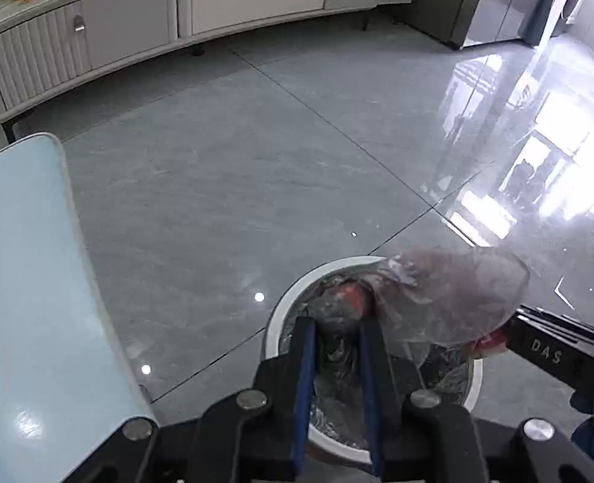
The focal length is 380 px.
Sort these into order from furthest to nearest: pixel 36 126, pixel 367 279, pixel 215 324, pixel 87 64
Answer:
pixel 36 126 > pixel 87 64 > pixel 215 324 > pixel 367 279

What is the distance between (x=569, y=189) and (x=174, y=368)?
4.251ft

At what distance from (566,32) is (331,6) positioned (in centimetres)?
300.6

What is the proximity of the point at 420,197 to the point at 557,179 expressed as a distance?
0.607 meters

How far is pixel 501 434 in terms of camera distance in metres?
0.065

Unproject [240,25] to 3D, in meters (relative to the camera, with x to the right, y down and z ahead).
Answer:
(-0.214, -0.742, 1.137)

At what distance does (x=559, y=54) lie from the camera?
1985 mm

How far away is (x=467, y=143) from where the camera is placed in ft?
3.563

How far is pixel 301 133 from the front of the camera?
1.013 m

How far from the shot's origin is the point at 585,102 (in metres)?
1.537

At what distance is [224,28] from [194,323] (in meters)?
0.976

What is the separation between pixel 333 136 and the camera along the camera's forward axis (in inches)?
40.01

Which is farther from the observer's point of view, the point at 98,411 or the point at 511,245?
the point at 511,245

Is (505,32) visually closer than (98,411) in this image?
No

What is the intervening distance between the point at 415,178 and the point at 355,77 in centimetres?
51.4

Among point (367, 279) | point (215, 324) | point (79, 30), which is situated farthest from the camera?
point (79, 30)

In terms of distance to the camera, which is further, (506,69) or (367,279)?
(506,69)

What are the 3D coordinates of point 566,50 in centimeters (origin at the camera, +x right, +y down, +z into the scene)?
(214.4, -155.8, 214.2)

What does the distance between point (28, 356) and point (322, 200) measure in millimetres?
758

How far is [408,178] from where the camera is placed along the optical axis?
95.3 cm

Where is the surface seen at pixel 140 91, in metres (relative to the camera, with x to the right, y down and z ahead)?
(-0.519, -0.476, 1.073)

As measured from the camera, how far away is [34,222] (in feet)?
0.686

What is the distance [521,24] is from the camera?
5.538ft
